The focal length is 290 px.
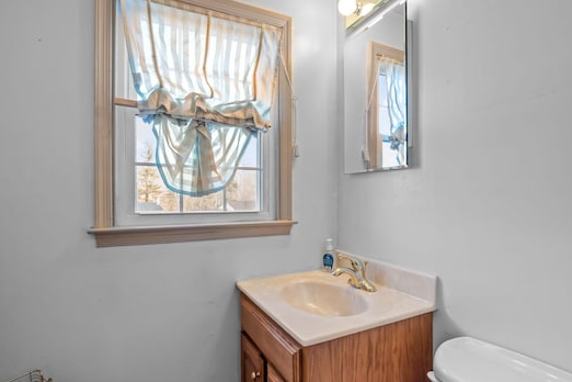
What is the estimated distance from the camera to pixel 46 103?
114 centimetres

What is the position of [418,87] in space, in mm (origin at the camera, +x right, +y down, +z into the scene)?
(545, -427, 1218)

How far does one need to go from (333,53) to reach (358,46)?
0.23 metres

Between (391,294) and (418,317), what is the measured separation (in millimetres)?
161

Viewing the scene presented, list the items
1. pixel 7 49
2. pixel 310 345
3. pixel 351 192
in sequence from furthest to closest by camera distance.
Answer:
pixel 351 192 → pixel 7 49 → pixel 310 345

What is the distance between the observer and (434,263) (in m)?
1.14

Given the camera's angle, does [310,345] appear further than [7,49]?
No

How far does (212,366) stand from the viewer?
54.7 inches

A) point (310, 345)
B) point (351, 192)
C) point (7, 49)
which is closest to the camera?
point (310, 345)

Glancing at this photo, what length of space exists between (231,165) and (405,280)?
0.96 m

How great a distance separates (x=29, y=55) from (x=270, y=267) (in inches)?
52.8

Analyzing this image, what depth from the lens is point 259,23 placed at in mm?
1524

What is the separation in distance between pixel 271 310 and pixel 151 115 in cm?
97

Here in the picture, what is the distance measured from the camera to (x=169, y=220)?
136cm

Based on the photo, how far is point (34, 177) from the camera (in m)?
1.12

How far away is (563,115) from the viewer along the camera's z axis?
2.62 ft

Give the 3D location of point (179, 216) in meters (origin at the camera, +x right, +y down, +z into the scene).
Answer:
(-0.51, 0.12, 1.38)

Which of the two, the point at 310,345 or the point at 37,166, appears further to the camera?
the point at 37,166

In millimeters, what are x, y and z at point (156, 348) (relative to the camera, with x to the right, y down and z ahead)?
(-581, 704, 1292)

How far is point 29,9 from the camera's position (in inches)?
44.3

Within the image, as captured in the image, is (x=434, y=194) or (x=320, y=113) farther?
(x=320, y=113)

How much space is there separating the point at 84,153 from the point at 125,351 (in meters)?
0.86

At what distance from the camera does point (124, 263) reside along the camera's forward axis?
1245 millimetres
